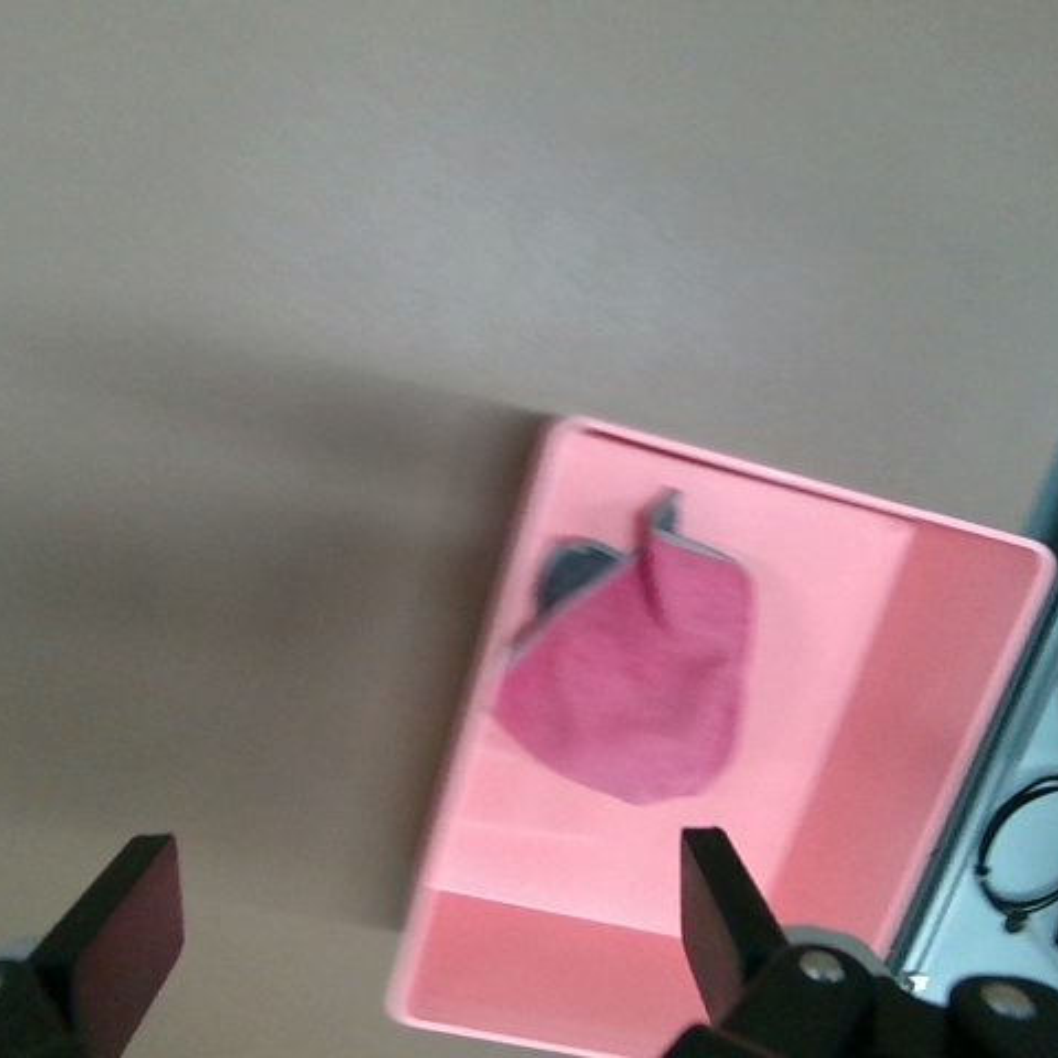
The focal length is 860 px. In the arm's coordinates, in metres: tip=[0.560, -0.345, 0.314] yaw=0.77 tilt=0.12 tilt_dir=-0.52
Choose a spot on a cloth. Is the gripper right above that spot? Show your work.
Cloth: pixel (638, 675)
Spot straight below the gripper: (444, 506)
Error right in the picture ≈ 0.103 m
Error up in the picture ≈ -0.090 m
Picture right, in the arm's axes = (cos(yaw), sin(yaw)) = (cos(0.77), sin(0.77)) = (0.718, 0.696)
Picture up, in the arm's axes = (-sin(yaw), cos(yaw)) = (-0.696, 0.718)
Move = error right · picture right + error up · picture up = 0.103 · (0.718, 0.696) + (-0.090) · (-0.696, 0.718) = (0.137, 0.007) m
Goal = tip + move = (0.560, -0.345) + (0.137, 0.007) = (0.697, -0.338) m
Length of the move = √(0.137² + 0.007²) = 0.137 m
Lined up (within 0.02 m)? 0.137 ≥ 0.02, so no
